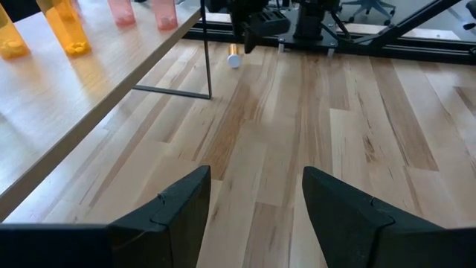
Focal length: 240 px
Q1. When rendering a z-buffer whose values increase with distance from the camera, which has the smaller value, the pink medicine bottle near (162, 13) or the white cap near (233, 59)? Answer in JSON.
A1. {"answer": "the pink medicine bottle"}

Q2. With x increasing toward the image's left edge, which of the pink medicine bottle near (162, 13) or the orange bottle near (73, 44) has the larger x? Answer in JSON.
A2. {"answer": "the orange bottle"}

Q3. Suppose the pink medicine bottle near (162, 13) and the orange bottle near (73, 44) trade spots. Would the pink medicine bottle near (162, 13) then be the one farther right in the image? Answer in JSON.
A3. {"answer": "no"}

